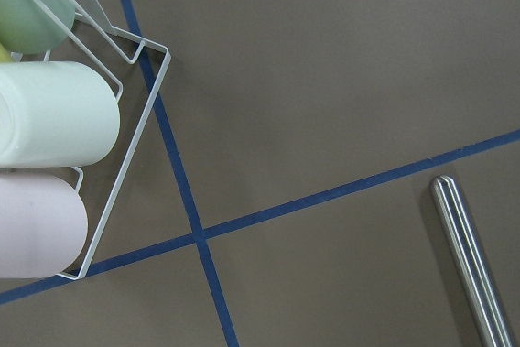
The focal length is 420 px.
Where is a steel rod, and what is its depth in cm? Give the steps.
Location: (473, 273)
Opposite edges: (464, 290), (493, 281)
Size in pixels = sqrt((493 - 464)^2 + (290 - 281)^2) = 30 px
Actual size ≈ 2.8 cm
Depth = focal length * actual size / size in pixels = 420 * 2.8 / 30 = 39.2 cm
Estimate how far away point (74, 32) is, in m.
0.403
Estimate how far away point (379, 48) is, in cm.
42.1
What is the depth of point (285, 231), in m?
0.404
